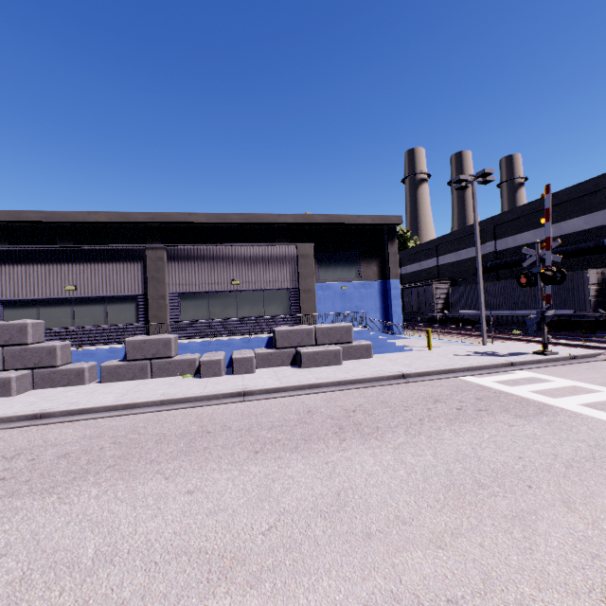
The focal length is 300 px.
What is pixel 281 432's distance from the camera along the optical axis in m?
7.29

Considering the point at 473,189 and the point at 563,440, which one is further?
the point at 473,189

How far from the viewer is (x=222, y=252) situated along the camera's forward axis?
16.7 metres

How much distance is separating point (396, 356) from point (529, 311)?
13448mm

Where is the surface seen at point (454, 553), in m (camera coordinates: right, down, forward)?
(1.75, 2.89, 3.50)

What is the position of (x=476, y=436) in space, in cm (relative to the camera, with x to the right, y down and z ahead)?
(370, 286, 646)

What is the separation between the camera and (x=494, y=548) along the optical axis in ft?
11.6

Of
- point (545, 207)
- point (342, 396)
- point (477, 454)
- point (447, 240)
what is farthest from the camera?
point (447, 240)

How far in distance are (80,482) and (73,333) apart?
12.2 m

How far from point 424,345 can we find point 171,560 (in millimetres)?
18897

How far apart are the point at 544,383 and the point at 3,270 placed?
76.7ft

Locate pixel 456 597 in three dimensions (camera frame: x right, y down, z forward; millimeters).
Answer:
(1511, 2896, 2975)

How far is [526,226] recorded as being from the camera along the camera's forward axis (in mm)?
26969

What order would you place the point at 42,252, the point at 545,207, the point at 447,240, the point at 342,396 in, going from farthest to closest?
1. the point at 447,240
2. the point at 42,252
3. the point at 545,207
4. the point at 342,396

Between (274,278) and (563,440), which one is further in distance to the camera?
(274,278)

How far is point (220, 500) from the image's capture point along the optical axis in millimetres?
4746

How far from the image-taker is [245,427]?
25.3 feet

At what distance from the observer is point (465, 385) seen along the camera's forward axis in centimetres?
1041

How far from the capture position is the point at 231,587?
3.22 metres

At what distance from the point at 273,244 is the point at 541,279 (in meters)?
13.1

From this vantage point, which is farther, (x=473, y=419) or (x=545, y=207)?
(x=545, y=207)

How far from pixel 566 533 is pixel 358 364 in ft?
34.0

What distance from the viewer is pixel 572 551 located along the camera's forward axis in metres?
3.44
